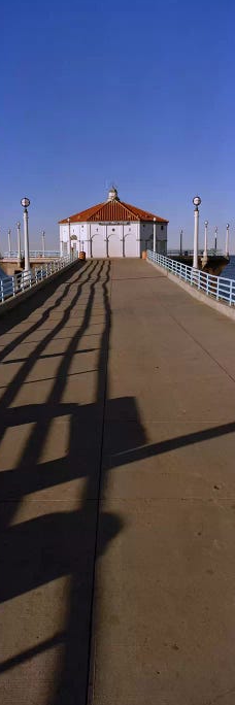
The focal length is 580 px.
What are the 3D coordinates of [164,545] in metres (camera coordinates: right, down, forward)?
(0.32, 1.32, 3.98)

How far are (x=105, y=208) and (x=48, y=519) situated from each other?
68.8m

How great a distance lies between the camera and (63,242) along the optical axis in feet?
245

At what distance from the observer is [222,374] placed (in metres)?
9.24

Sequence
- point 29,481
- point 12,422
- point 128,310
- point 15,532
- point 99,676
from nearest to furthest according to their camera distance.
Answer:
point 99,676, point 15,532, point 29,481, point 12,422, point 128,310

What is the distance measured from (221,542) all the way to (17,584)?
1407mm

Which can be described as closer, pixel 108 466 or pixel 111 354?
pixel 108 466

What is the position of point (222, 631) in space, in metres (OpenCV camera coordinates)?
(0.56, 1.49, 3.12)

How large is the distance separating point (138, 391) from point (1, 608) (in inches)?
199

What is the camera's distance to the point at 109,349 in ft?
37.8

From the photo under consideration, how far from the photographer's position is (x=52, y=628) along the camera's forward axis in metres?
3.16

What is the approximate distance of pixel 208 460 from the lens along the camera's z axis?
5.55 meters

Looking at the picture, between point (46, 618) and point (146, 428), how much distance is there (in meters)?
3.39

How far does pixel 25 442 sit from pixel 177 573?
2.84m

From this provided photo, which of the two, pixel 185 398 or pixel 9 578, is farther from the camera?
pixel 185 398

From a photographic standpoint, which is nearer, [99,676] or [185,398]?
[99,676]

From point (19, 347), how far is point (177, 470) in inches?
283

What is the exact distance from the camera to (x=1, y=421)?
22.5 ft

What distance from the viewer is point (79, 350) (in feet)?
37.4

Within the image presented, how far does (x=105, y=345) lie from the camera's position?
12007mm

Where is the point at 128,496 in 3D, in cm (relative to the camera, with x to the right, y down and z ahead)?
(9, 118, 477)

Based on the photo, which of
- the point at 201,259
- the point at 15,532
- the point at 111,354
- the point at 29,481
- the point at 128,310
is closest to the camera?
the point at 15,532

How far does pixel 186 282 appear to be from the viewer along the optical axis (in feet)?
88.6
